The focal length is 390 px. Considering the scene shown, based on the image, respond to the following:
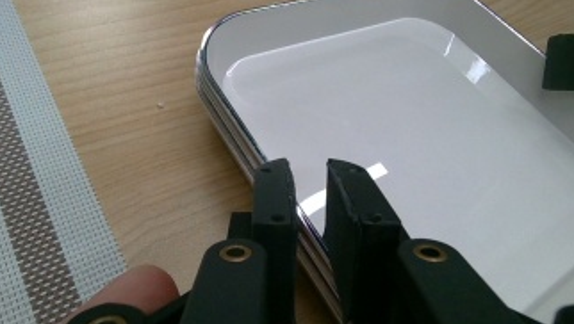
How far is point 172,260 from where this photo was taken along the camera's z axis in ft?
0.39

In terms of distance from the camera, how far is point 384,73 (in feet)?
0.64

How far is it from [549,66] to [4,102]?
21.9 cm

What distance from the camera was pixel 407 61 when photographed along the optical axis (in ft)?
0.66

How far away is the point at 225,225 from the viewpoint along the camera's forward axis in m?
0.13

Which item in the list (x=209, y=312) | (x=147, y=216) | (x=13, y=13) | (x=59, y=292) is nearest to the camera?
(x=209, y=312)

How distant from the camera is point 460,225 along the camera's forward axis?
0.15 meters

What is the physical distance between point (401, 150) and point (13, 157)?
5.83 inches

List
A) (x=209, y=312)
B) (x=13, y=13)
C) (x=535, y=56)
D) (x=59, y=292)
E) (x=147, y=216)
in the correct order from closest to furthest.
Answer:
(x=209, y=312) < (x=59, y=292) < (x=147, y=216) < (x=13, y=13) < (x=535, y=56)

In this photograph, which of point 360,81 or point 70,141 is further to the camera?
point 360,81

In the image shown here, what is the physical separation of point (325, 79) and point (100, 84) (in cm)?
9.7

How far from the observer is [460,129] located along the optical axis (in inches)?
7.31

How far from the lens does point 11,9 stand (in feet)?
0.53

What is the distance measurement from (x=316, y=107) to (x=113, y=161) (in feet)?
0.28

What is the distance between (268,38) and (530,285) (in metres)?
0.14

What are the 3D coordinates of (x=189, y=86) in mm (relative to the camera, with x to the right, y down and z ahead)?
(-41, -32, 164)

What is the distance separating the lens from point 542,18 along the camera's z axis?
0.30 meters

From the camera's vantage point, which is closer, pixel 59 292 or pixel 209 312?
pixel 209 312

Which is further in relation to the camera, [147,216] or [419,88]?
[419,88]

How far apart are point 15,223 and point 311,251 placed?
9.0 centimetres

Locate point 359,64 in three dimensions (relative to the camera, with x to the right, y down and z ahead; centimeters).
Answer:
(3.5, -4.8, 19.3)

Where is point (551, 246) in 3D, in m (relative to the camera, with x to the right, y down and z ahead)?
(0.108, 0.035, 0.160)

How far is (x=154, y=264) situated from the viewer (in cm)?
11.7
